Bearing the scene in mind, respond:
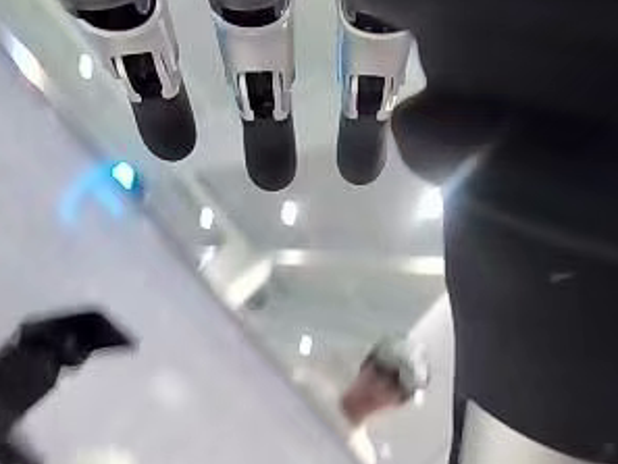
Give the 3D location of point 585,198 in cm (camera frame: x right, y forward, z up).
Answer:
(2.2, 4.8, 0.3)

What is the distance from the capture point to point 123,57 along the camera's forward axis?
0.419 feet

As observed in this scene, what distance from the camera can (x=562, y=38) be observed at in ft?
0.152

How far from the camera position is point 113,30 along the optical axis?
0.116 m

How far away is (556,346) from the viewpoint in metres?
0.057

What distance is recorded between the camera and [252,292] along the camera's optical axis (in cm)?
59.8

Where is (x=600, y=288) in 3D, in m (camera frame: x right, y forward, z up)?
(0.025, 0.051, -0.005)

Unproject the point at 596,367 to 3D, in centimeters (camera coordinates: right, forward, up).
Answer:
(2.7, 5.6, -1.3)

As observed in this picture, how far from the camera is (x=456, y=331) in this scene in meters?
0.070

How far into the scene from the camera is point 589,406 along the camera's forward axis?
0.060m

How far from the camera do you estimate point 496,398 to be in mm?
67

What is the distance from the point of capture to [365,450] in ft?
2.135
